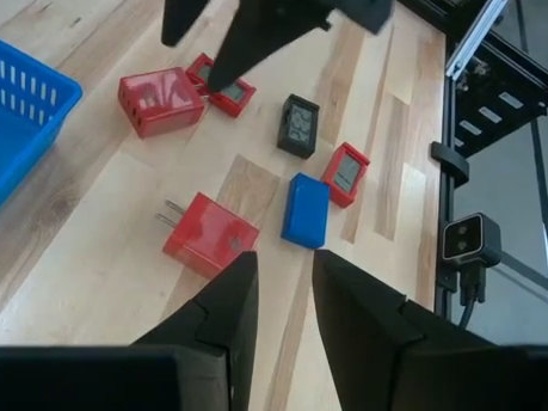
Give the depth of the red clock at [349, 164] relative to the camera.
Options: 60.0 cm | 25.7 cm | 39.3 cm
39.3 cm
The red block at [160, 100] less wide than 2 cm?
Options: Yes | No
No
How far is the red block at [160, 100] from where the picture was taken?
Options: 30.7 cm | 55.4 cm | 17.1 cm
30.7 cm
